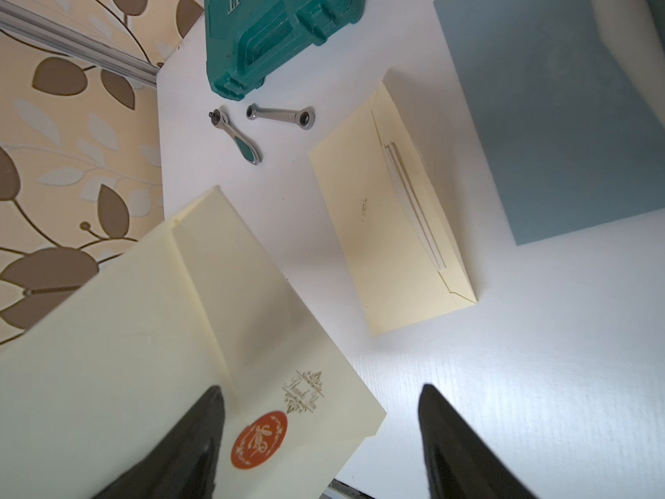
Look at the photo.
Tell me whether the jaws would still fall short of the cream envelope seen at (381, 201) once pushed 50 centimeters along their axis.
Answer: no
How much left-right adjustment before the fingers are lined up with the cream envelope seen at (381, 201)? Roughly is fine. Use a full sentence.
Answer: For the fingers to line up with the cream envelope seen at (381, 201), the hand should shift 6 centimeters to the right.
